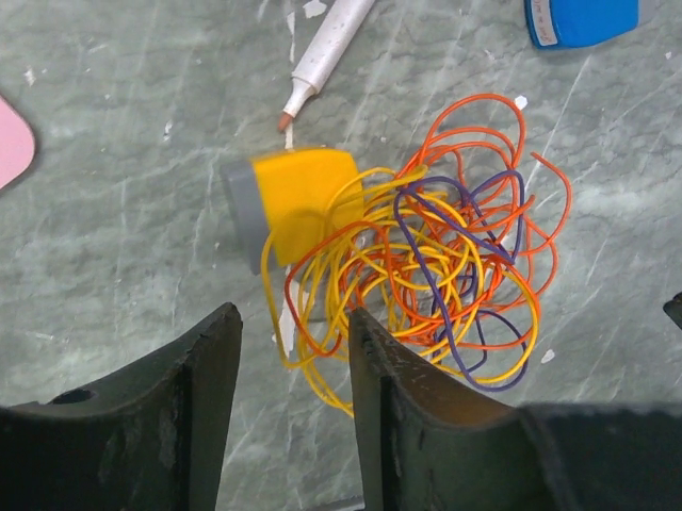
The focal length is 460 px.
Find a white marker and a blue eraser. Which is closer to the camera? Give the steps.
White marker: at (321, 58), depth ~ 17.6 cm
Blue eraser: at (568, 23), depth ~ 19.6 cm
Compare the depths: 17.6 < 19.6
Closer: white marker
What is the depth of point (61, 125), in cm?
16.2
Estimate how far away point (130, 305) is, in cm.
19.1
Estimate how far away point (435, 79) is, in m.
0.204
